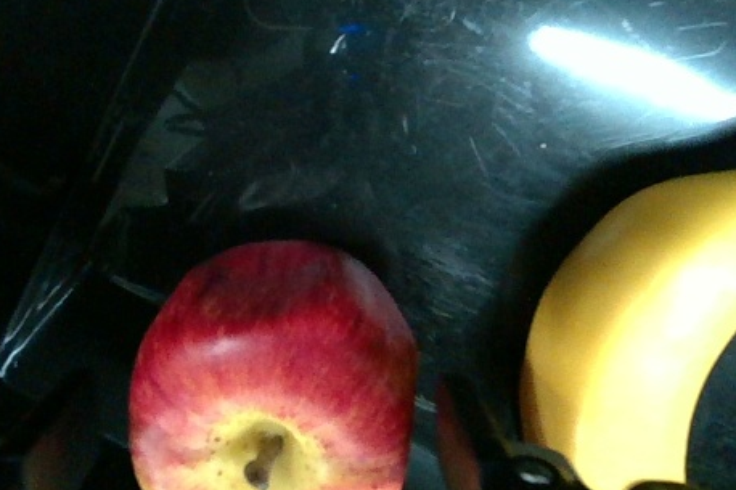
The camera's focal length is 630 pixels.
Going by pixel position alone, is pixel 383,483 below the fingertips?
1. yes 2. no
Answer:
1.
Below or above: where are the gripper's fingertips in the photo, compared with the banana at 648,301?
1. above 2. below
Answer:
2.
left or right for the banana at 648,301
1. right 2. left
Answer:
1.
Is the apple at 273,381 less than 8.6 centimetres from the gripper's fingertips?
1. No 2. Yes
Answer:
2.
